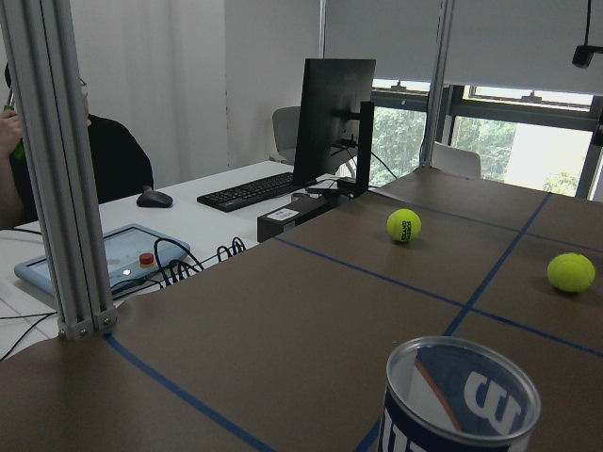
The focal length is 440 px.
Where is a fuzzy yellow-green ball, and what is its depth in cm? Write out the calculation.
Location: (570, 272)
Edge pixels: (571, 252), (571, 292)
Apparent span = 292 - 252 = 40 px
True span: about 6.6 cm
Distance = focal length * true span / apparent span = 440 * 6.6 / 40 = 72.6 cm
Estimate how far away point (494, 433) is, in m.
0.203
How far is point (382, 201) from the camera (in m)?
1.134
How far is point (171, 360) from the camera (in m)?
0.547
